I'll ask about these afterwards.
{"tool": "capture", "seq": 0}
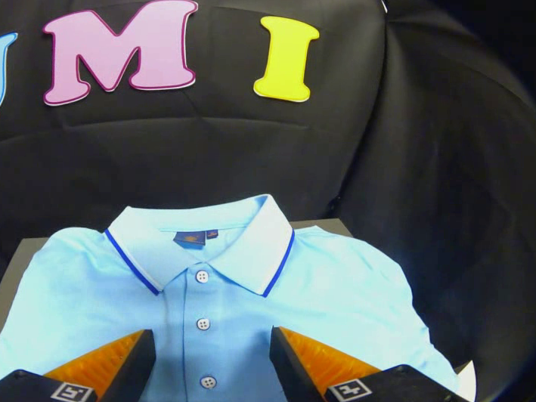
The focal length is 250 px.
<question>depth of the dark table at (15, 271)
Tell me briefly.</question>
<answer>Roughly 15.6 cm from the viewpoint.</answer>
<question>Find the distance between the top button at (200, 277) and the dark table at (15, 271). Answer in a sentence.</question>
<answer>The distance is about 22.7 cm.</answer>
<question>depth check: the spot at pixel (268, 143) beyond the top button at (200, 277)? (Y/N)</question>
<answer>Y</answer>
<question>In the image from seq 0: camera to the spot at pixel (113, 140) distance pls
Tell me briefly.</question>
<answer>Looks like 55.9 cm.</answer>
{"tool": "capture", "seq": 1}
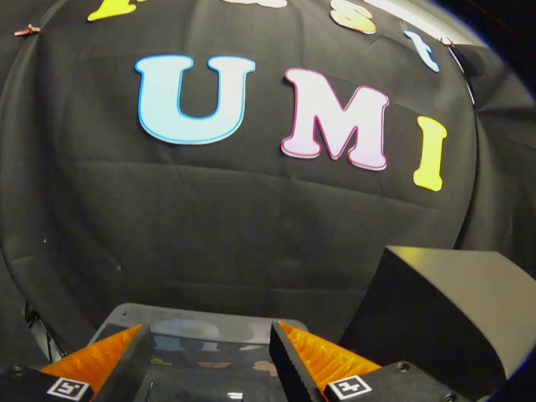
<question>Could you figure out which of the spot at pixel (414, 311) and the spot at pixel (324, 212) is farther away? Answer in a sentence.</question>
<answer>The spot at pixel (324, 212) is farther.</answer>
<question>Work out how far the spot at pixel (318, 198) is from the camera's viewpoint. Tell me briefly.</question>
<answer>Somewhere near 82.3 cm.</answer>
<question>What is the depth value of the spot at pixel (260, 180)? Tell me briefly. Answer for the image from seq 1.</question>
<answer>76.9 cm from the camera.</answer>
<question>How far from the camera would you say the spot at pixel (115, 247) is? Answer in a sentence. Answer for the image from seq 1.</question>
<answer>I'd say 71.9 cm.</answer>
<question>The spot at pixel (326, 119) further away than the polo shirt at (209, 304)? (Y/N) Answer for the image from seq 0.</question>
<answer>Y</answer>
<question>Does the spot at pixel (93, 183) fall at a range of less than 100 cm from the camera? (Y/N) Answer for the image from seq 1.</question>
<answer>Y</answer>
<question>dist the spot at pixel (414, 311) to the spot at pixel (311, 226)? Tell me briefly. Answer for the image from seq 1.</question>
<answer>Straight line: 58.5 cm.</answer>
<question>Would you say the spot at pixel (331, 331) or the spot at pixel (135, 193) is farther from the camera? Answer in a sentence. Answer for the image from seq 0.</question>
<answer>I think the spot at pixel (135, 193).</answer>
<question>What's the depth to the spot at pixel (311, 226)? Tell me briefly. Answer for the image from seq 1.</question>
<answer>84.1 cm from the camera.</answer>
